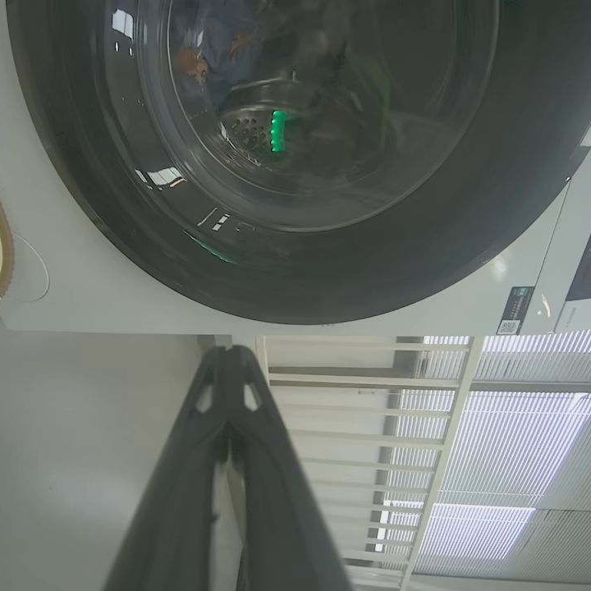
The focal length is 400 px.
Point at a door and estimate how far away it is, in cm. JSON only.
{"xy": [535, 164], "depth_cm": 30.5}
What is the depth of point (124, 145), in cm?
36.5
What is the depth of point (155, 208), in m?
0.38
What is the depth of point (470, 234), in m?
0.34
